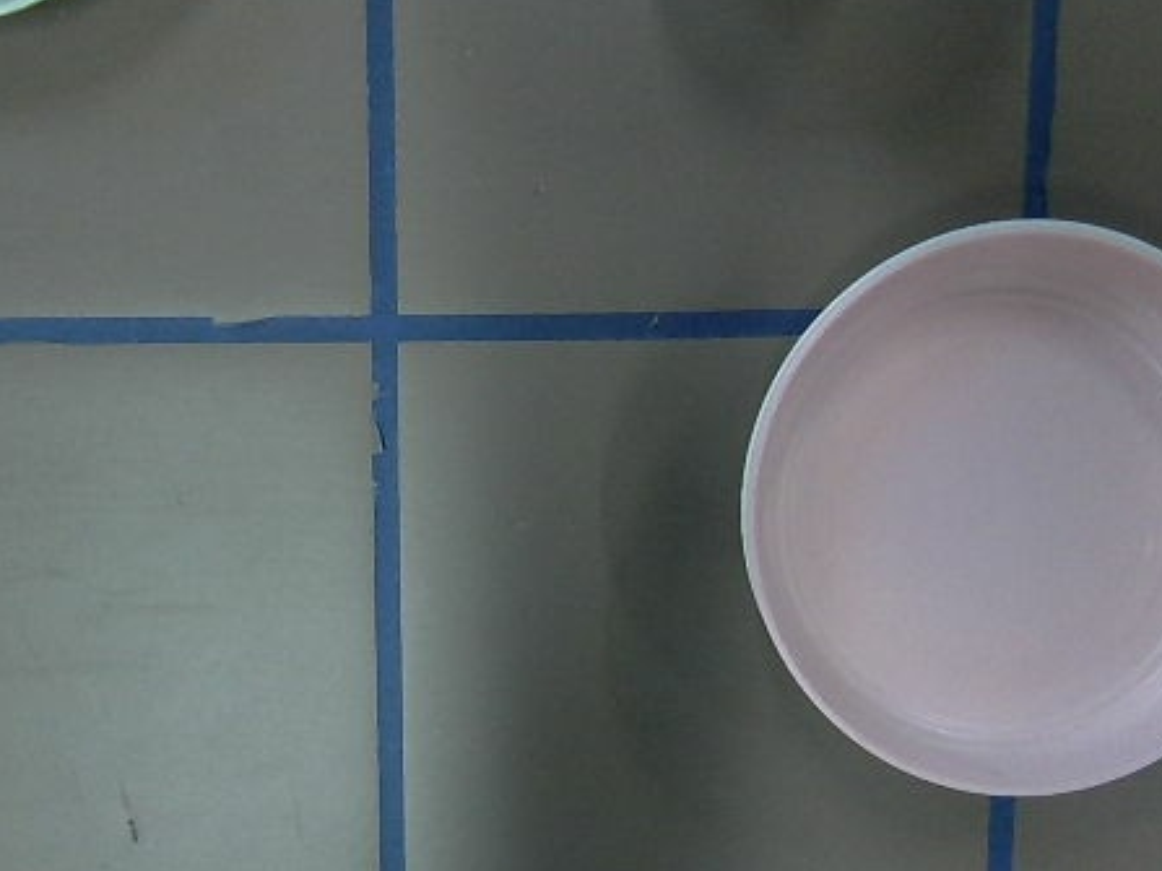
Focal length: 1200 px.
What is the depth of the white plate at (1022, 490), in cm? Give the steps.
Real size ≈ 20.7 cm
Opposite edges: (1022, 222), (1022, 794)
Apparent size = 794 − 222 = 572 px
Depth = focal length × real size / apparent size = 1200 × 20.7 / 572 = 43.4 cm
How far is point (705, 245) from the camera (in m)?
0.45
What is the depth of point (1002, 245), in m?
0.42
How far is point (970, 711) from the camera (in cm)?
46.2
